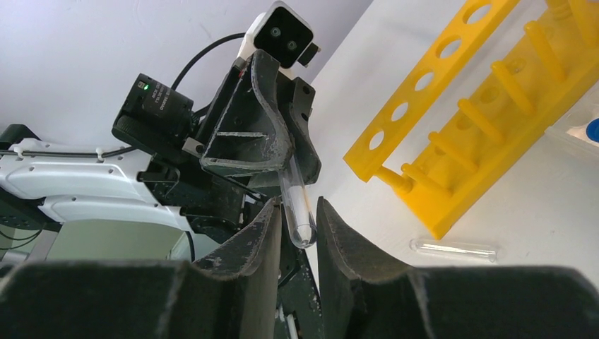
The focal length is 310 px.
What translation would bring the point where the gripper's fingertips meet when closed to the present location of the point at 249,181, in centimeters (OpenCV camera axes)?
(-3.7, -0.8, 7.5)

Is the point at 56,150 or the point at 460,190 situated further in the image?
the point at 56,150

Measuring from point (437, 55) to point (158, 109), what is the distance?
0.804 feet

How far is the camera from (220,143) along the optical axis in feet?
0.68

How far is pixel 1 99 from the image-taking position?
0.57 metres

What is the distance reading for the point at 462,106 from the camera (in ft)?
0.76

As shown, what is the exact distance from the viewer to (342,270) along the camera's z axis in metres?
0.07

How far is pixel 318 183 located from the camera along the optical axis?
18.56 inches

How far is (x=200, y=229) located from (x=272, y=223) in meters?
0.33

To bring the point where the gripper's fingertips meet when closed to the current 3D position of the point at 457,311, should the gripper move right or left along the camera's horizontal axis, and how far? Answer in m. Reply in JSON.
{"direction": "right", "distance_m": 0.017}

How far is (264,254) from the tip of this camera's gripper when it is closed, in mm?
69

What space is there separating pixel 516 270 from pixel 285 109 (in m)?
0.20

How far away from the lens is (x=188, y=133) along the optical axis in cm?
28.4

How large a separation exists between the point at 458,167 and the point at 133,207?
38.6 centimetres

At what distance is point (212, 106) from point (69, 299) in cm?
21.3

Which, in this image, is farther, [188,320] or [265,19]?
[265,19]

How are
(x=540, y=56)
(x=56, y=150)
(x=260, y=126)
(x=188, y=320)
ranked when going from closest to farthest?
1. (x=188, y=320)
2. (x=260, y=126)
3. (x=540, y=56)
4. (x=56, y=150)

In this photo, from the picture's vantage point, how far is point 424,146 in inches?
13.47

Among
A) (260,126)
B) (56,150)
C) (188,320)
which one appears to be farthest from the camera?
(56,150)

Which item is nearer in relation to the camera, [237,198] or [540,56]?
[540,56]

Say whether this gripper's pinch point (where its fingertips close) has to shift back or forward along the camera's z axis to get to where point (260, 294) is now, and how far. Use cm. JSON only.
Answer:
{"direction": "back", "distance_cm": 8.0}

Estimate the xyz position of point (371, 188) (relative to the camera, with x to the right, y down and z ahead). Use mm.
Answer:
(87, 23, 379)

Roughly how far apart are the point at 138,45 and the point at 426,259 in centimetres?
60.1

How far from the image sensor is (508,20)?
1.050ft

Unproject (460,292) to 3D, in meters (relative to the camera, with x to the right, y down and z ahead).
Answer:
(0.017, 0.013, 0.032)

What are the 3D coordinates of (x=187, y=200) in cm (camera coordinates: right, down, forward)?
(-13.1, 3.6, 34.9)

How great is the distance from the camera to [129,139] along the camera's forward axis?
0.27 m
